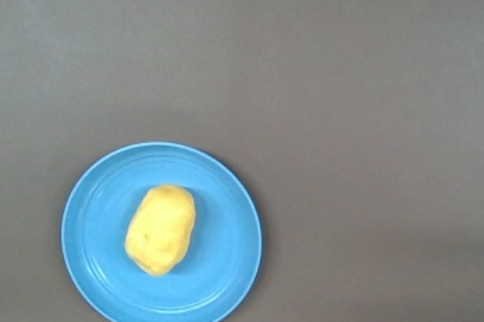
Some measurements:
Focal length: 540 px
Query: For grasp planning purposes, which is wider in reality, the plate located at (185,300) or the potato located at (157,238)?
[1] the plate
[2] the potato
Result: 1
Query: quick one: in the image, would the plate located at (185,300) go down or up to get to the potato located at (157,238)?
[1] down
[2] up
Result: 2
